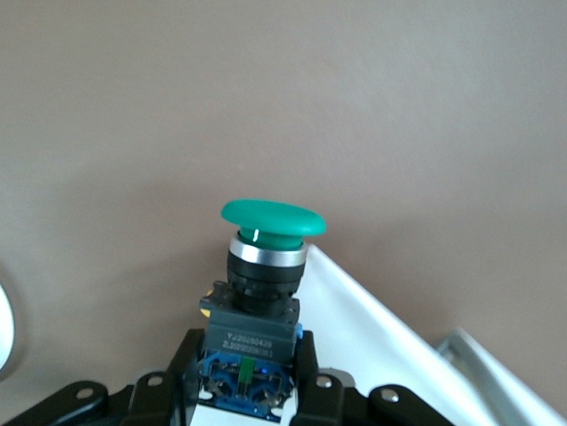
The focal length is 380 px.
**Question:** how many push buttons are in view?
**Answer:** Just one.

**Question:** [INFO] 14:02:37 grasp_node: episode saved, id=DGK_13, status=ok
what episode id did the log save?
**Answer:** DGK_13

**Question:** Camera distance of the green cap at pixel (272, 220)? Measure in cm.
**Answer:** 13.1 centimeters.

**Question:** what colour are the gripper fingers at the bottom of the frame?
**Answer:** The gripper fingers are black.

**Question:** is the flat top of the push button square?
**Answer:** No, the top is round, like a mushroom head.

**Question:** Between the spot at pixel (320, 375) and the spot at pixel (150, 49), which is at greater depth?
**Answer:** The farther one is the spot at pixel (150, 49).

